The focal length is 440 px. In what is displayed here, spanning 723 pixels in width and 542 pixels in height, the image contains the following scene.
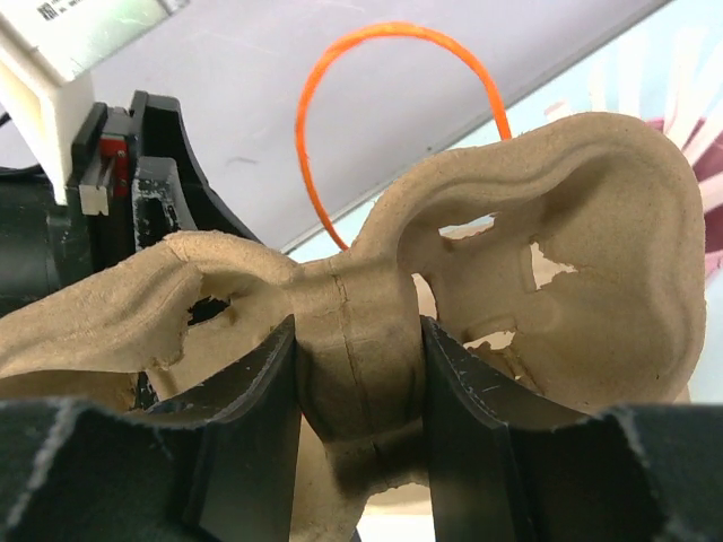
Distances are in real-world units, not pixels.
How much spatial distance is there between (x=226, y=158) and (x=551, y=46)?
0.41 m

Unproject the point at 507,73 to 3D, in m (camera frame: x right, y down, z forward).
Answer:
(0.175, -0.237, 0.544)

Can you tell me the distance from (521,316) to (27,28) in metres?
0.16

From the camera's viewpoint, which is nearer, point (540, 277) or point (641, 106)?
point (540, 277)

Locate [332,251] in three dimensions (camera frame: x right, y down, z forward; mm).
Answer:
(-42, -18, 547)

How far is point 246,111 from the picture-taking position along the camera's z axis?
0.45 m

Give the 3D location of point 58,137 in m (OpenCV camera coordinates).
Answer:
(-0.090, -0.037, 0.128)

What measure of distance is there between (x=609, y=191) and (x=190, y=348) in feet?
0.45

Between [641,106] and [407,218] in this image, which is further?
[641,106]

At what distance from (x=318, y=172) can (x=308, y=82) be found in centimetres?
12.3

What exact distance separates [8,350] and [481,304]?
0.442ft

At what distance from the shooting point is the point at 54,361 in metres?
0.11

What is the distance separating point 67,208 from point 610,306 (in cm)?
16.7

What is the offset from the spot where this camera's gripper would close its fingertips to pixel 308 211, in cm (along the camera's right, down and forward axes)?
(-7.8, -9.1, 45.3)

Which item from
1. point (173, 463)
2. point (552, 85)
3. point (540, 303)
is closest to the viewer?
point (173, 463)

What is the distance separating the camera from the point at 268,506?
80 millimetres

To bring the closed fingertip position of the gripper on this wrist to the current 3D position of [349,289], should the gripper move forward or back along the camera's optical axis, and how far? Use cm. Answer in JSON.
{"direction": "back", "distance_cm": 4.1}

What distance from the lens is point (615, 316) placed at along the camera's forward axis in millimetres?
129

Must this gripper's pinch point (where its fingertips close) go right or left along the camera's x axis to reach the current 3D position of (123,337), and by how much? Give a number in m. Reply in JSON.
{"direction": "left", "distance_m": 0.062}

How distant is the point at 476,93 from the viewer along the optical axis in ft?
1.80

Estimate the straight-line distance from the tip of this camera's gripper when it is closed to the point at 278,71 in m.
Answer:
0.36

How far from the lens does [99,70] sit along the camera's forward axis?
36.8 cm

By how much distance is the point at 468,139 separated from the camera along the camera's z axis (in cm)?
53.0

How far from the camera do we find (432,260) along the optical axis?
0.14m

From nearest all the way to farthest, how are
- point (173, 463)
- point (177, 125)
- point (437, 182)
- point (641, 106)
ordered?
point (173, 463) < point (437, 182) < point (177, 125) < point (641, 106)

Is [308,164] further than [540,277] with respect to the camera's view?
Yes

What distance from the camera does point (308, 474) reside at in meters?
0.12
